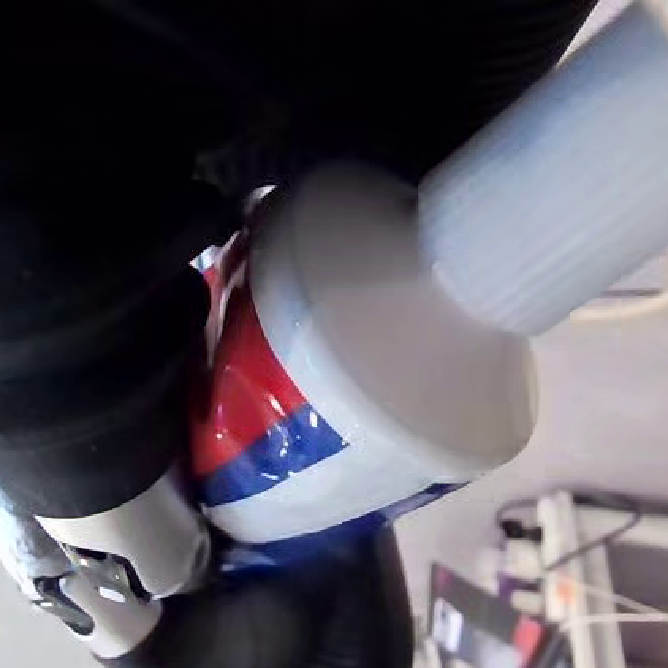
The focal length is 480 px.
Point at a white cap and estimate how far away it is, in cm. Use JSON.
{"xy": [618, 154], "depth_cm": 6.4}
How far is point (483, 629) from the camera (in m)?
0.919
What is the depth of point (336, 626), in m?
0.153
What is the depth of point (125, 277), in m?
0.061
